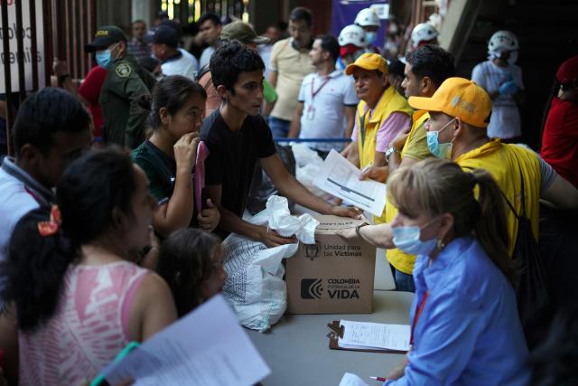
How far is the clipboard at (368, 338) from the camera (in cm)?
260.9
